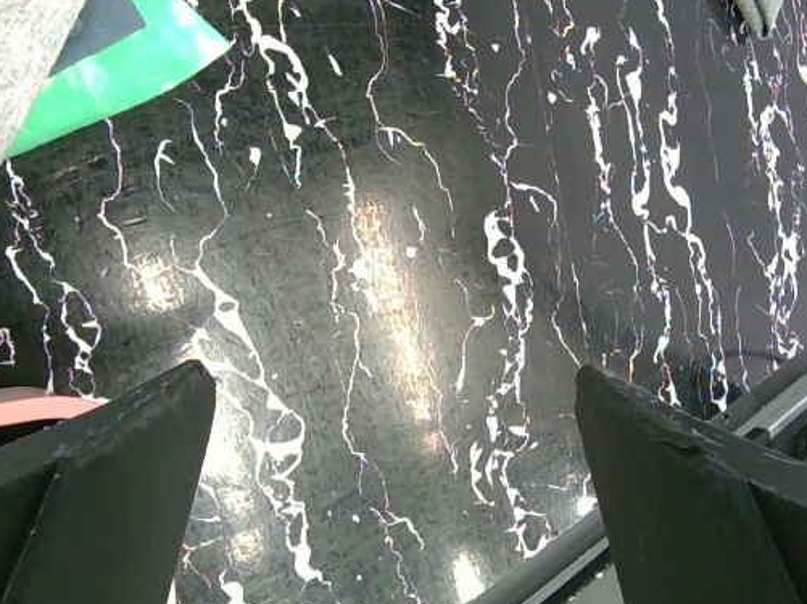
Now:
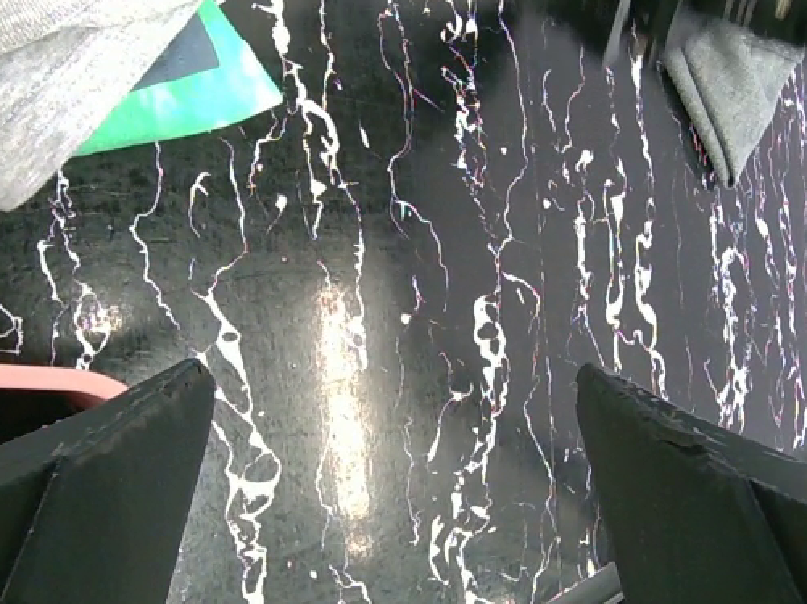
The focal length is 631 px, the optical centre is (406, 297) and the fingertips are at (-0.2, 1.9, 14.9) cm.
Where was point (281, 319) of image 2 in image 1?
[277, 278]
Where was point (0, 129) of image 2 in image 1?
out of view
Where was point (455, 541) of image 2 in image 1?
[496, 464]
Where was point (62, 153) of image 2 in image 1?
out of view
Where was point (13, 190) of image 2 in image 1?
out of view
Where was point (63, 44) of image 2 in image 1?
out of view
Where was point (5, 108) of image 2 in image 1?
out of view
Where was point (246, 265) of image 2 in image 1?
[230, 229]
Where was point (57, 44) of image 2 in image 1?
out of view
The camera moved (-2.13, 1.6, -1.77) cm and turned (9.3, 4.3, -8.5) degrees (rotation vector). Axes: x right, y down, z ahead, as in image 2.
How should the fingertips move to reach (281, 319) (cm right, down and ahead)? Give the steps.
In image 1: (277, 278)
Lens distortion: small
Corrected for the turn = (277, 278) rotated by (-9.3, -4.3, 8.5) degrees = (223, 358)
Shift in x = 223 - 281 = -58 px
Pixels from centre = 223 - 406 = -183 px
Depth = (focal length × move right - pixels from centre × move ahead) / shift = (631 × (-2.13) - (-183) × (-1.77)) / (-58) = (-1344.03 - 323.91) / (-58) = -1667.94 / (-58) = 28.8 cm
Right of the camera = (x - centre x) × depth / focal length = (281 - 406) × 28.8 / 631 = -5.7 cm
Down from the camera = (y - centre y) × depth / focal length = (319 - 297) × 28.8 / 631 = 1.0 cm
From the fingertips = (right, down, depth) - fingertips = (-5.7, 1.0, 28.8) - (-0.2, 1.9, 14.9) = (-5.5, -0.9, 13.9) cm
Between the fingers? no
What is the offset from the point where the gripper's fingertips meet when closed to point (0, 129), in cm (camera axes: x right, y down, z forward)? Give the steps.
In image 1: out of view, so can't triangulate
Depth ≈ 17.9 cm
Right of the camera ≈ -11.7 cm
Down from the camera ≈ -4.8 cm
From the fingertips = (right, down, depth) - fingertips = (-11.7, -4.8, 17.9) - (-0.2, 1.9, 14.9) = (-11.5, -6.7, 3.0) cm
Between the fingers? no
